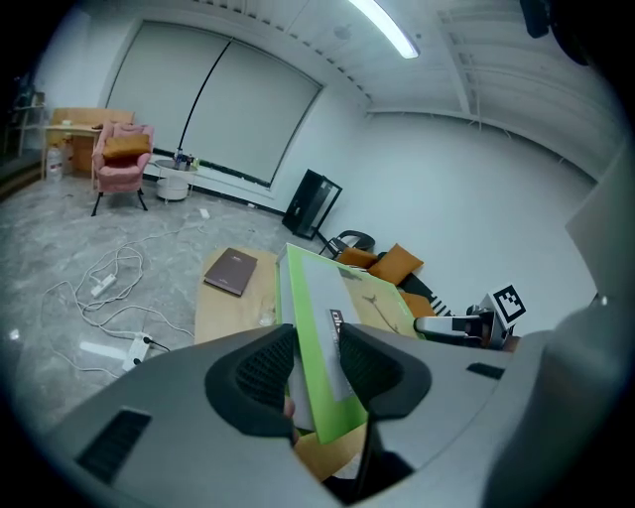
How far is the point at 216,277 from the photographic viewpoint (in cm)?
53.7

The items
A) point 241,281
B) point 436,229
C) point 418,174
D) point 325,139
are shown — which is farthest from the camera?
point 325,139

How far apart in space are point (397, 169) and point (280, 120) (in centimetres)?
220.2

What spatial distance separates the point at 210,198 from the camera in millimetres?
2172

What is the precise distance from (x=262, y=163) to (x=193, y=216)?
167.6 cm

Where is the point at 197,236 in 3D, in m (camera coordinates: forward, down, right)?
(1.328, -0.152, -1.225)

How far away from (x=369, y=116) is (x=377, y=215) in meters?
2.346

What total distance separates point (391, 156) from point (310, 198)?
1521 millimetres

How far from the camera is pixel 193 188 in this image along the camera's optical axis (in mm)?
2050

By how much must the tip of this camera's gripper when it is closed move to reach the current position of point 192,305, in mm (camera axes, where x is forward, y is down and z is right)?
(682, 301, -810)

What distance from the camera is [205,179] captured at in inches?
82.21

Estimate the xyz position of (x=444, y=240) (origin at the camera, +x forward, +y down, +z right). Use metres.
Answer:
(1.366, -0.117, 1.421)

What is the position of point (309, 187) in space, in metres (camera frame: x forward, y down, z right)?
(2.408, -1.081, -0.110)

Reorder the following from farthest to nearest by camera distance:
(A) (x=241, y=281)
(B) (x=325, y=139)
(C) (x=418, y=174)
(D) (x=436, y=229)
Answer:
(B) (x=325, y=139) → (C) (x=418, y=174) → (D) (x=436, y=229) → (A) (x=241, y=281)

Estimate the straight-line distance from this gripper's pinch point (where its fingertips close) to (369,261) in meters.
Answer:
1.810

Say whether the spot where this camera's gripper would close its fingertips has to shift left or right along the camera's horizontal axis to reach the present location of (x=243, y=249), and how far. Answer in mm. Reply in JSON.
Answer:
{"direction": "left", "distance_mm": 423}

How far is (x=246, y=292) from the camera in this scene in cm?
59.6

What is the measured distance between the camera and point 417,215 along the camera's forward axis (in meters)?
1.651

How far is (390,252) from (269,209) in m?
2.382

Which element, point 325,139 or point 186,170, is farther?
point 325,139

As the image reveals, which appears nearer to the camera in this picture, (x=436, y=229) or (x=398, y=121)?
(x=436, y=229)

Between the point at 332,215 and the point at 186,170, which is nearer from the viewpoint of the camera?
the point at 186,170

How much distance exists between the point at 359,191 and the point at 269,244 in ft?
5.789

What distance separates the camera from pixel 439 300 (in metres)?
1.287

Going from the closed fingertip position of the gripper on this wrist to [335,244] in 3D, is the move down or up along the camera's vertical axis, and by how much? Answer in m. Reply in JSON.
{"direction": "up", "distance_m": 0.145}

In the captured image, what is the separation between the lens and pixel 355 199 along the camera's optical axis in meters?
2.531

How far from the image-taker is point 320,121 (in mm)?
2285
